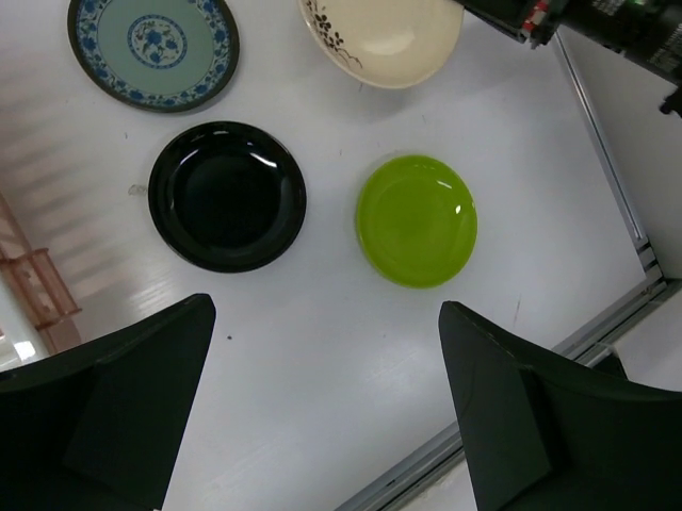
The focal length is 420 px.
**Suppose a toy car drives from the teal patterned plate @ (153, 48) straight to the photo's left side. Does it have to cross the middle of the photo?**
no

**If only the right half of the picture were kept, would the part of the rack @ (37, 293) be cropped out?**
yes

